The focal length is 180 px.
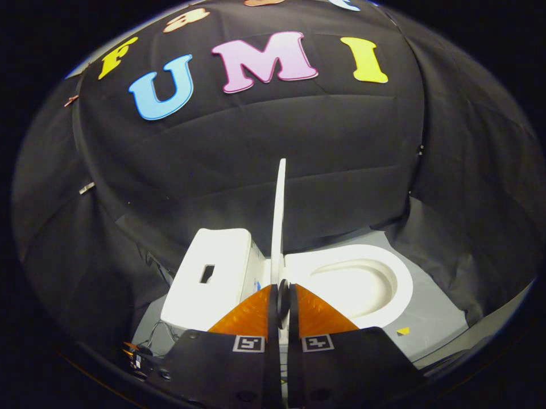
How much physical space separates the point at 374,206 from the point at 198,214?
40.86 inches

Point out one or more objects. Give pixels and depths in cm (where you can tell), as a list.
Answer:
- oval seat [398, 284]: 41.4 cm
- small yellow marker [402, 330]
- boxy tank [211, 272]: 44.5 cm
- shadowed bowl [353, 286]
- pale grey floor [430, 318]
- lid [280, 216]

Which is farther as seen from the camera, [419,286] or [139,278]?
[139,278]

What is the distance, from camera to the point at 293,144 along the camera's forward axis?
2.436 feet

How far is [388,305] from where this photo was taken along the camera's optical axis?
373mm

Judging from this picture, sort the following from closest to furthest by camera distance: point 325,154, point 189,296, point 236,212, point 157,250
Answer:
point 189,296 < point 325,154 < point 236,212 < point 157,250

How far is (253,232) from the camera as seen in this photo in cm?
109.9

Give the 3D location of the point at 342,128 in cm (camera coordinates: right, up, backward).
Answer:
(29.2, 37.8, -68.5)

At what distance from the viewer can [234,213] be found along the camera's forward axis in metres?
1.00

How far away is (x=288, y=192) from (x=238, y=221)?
34.9 cm

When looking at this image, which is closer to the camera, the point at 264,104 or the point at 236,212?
the point at 264,104

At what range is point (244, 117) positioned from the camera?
66.4cm

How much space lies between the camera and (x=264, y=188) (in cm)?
89.2

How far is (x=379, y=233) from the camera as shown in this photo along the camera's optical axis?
121.2cm

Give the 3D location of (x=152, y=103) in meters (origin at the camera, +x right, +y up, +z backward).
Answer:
(-0.573, 0.537, -0.569)

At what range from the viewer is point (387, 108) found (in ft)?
1.95

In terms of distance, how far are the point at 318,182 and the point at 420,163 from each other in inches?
24.38

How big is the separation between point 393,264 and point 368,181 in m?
0.54
